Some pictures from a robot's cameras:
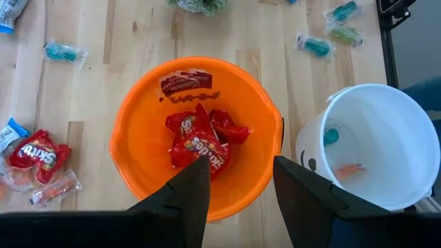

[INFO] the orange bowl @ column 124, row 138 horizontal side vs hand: Left
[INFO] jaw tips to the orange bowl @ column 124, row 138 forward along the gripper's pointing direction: 11 cm
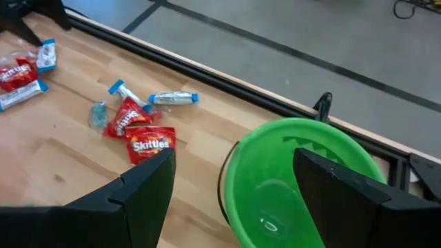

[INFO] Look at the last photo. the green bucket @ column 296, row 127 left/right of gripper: Right
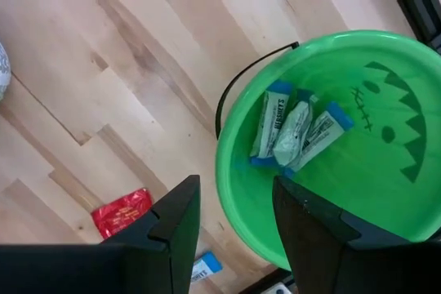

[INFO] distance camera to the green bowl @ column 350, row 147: 27 cm
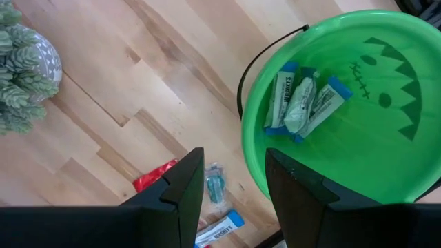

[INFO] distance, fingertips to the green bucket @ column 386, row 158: 18 cm
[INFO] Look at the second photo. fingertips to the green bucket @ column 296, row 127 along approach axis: 15 cm
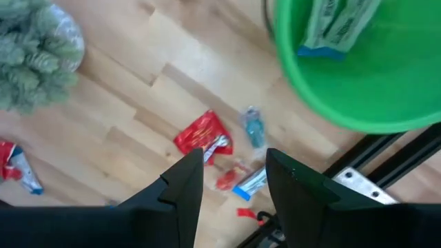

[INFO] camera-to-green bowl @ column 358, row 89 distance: 20 cm
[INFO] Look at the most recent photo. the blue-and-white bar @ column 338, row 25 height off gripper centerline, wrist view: 7 cm up
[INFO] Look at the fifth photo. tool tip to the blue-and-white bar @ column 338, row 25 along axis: 16 cm
